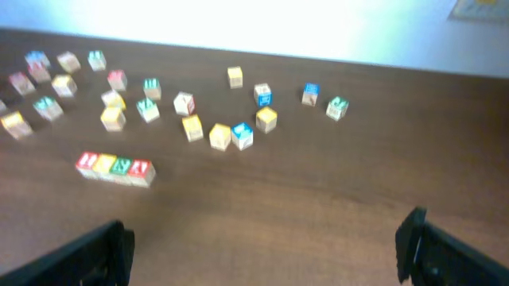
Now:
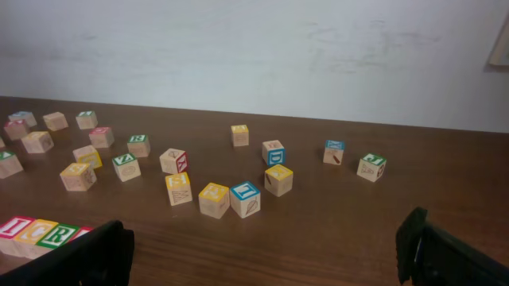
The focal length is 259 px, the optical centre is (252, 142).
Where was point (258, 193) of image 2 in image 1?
[251, 131]
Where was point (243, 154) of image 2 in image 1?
[238, 94]
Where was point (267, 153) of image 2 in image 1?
[258, 96]
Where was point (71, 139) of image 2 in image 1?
[89, 81]
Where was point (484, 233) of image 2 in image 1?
[399, 158]
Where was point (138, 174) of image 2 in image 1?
[157, 115]
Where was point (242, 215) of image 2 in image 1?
[240, 148]
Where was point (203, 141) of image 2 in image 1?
[204, 82]
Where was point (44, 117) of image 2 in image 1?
[59, 59]
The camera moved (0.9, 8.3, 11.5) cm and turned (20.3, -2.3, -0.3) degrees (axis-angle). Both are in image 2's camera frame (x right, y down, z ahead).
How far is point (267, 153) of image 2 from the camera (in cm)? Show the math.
Same point in image 1: (258, 96)
Lens distortion: small
With the camera's turn undone = (258, 96) rotated by (-20.3, 2.3, 0.3) degrees = (269, 189)
Disparity in y = 189 - 153 = 36 px
Pixels from centre = 189 - 142 = 47 px
Depth = (focal length * move down - pixels from centre * move ahead) / disparity = (259 * 8.3 - 47 * 11.5) / 36 = (2149.7 - 540.5) / 36 = 1609.2 / 36 = 44.7 cm
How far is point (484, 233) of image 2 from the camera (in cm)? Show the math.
Same point in image 1: (399, 158)
Lens distortion: small
With the camera's turn undone = (399, 158) rotated by (-20.3, 2.3, 0.3) degrees = (427, 259)
Disparity in x = 427 - 484 = -57 px
Pixels from centre = 427 - 252 = 175 px
Depth = (focal length * move right - pixels from centre * move ahead) / disparity = (259 * 0.9 - 175 * 11.5) / (-57) = (233.1 - 2012.5) / (-57) = -1779.4 / (-57) = 31.2 cm
